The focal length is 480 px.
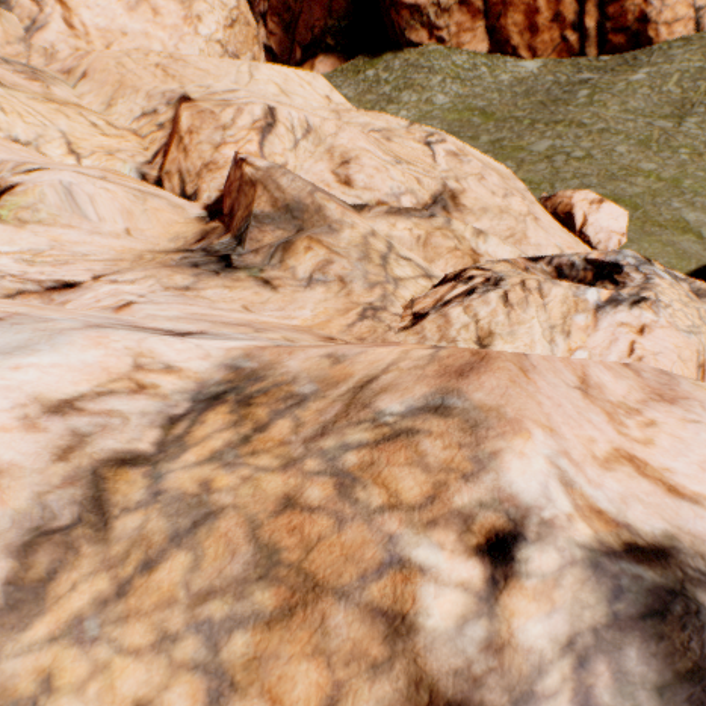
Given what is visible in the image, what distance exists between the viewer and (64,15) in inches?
1090

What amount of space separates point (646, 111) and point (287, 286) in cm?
2412

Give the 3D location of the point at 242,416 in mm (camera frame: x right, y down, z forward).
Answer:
(-763, 458, 3466)

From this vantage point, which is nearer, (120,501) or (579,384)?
(120,501)

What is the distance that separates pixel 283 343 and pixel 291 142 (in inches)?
461

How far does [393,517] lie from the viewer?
2.40 meters

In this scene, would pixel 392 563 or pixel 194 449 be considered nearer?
pixel 392 563

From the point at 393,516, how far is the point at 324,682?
2.57ft

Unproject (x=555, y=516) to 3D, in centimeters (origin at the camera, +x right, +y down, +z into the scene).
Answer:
(99, 80, 223)

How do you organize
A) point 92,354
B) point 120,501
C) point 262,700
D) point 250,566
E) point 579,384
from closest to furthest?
point 262,700, point 250,566, point 120,501, point 579,384, point 92,354

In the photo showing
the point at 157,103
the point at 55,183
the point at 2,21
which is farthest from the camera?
the point at 2,21

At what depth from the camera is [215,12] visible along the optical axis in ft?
95.1

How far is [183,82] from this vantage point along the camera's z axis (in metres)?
21.7

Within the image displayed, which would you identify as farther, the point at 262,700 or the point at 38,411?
the point at 38,411

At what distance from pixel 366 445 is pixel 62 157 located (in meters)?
17.4

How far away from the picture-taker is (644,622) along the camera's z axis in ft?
6.49

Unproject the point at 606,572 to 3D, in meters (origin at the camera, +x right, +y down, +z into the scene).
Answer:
(1.15, 0.99, 2.04)

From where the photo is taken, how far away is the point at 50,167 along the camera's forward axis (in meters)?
13.0

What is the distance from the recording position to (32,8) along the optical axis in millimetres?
27606

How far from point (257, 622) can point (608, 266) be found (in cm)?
879

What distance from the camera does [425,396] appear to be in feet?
10.1

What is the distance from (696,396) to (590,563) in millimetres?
2700

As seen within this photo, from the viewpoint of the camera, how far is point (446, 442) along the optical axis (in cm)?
273
